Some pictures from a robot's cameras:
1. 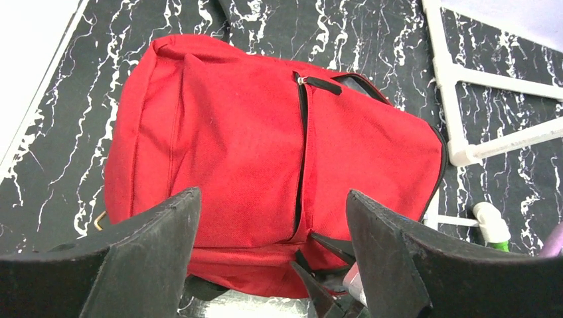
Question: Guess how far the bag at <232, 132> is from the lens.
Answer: 0.322 meters

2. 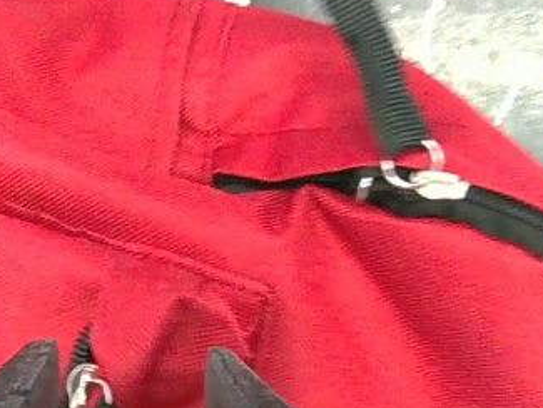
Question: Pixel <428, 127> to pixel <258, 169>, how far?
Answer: 0.043 meters

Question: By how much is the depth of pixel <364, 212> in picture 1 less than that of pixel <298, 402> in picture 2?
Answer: 0.067 meters

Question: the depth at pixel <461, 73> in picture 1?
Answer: 0.575 meters

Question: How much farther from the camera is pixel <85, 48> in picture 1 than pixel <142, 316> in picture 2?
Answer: 0.267 meters

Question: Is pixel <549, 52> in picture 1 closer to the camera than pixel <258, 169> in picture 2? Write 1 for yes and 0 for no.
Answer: 0

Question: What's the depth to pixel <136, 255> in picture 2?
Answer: 0.181 meters

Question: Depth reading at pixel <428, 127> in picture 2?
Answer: 0.178 meters

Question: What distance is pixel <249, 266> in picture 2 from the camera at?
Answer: 0.183 meters

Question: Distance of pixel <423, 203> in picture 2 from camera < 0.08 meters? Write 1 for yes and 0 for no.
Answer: 0

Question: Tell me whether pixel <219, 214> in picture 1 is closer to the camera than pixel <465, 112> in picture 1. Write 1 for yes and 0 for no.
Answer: 1

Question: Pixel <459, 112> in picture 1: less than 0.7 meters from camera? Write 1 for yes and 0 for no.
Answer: 1

